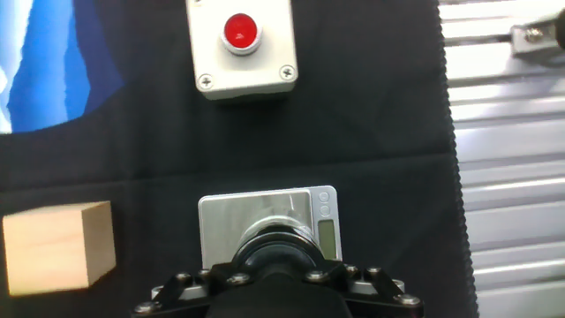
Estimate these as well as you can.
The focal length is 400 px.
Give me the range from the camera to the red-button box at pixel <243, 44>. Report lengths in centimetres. 28.0 centimetres
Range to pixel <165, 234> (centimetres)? 37.1 centimetres
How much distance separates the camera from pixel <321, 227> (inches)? 14.5 inches
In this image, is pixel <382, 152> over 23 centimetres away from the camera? yes
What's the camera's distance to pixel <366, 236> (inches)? 15.0 inches
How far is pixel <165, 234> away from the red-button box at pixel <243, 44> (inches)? 7.7 inches
